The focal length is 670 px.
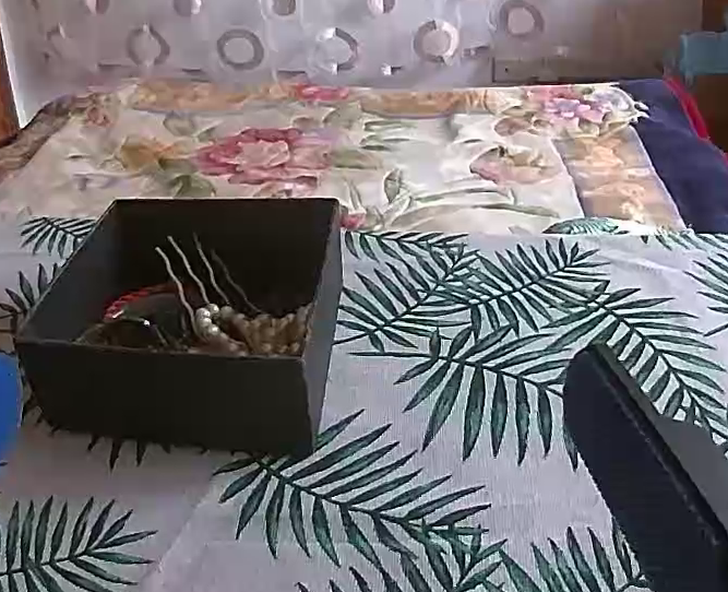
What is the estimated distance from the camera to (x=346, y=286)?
15.13 inches

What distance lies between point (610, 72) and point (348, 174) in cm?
134.5

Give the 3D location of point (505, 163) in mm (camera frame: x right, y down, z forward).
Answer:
(253, -228, 1158)

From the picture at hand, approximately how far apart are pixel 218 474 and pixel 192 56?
2105 mm

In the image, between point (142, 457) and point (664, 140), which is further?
point (664, 140)

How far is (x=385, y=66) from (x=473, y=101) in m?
0.810

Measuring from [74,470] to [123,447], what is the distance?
0.025 m

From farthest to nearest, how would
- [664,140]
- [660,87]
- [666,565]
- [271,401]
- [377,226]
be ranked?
[660,87] > [664,140] > [377,226] > [271,401] > [666,565]

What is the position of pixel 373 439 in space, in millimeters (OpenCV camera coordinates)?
(5, 63, 290)

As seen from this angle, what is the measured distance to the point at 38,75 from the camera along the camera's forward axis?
2.159 m

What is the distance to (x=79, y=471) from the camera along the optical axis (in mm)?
272

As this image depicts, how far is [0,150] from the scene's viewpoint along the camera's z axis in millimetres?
1230

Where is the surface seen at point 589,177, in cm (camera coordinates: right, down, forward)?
(38.9, -18.9, 109.6)

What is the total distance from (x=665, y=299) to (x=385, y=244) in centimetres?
17.3

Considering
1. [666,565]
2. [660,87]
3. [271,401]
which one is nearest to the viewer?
[666,565]

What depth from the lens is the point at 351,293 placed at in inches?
14.85

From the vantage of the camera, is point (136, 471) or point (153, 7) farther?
point (153, 7)

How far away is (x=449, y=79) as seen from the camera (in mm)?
2131

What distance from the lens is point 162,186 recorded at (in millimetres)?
1111

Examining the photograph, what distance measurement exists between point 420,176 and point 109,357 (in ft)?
3.051

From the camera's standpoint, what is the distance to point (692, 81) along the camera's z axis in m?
1.603

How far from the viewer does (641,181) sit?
3.519 ft

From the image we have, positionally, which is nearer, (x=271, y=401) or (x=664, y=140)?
(x=271, y=401)
